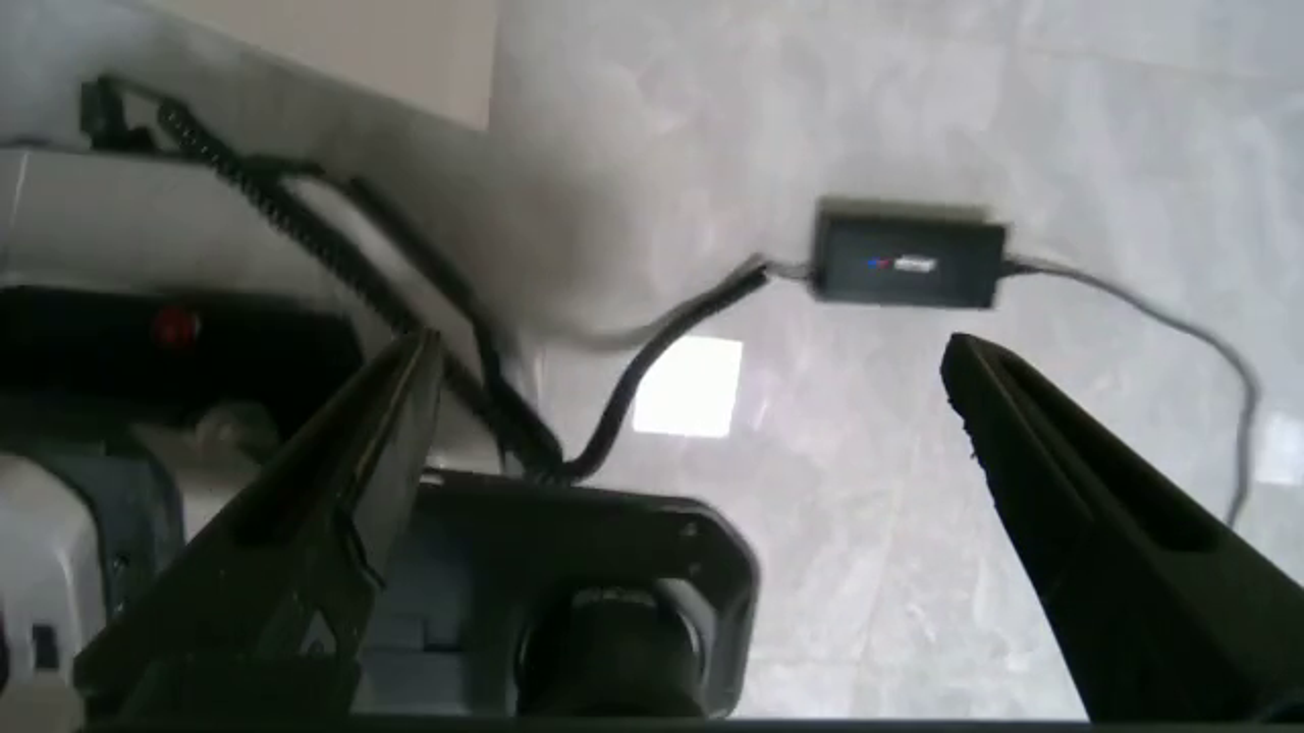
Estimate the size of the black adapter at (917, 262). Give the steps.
Real size ≈ 22.4 cm
Edges: (813, 254), (1002, 269)
Size in pixels = √((1002 - 813)² + (269 - 254)²) = 190 px
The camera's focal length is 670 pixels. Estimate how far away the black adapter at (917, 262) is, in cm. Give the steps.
Depth = focal length · real size / size in pixels = 670 · 22.4 / 190 = 79.0 cm
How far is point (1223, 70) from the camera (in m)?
0.750
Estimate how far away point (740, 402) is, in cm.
83.6
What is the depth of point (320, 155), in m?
0.712
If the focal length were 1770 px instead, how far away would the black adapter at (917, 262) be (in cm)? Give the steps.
Depth = focal length · real size / size in pixels = 1770 · 22.4 / 190 = 208.7 cm
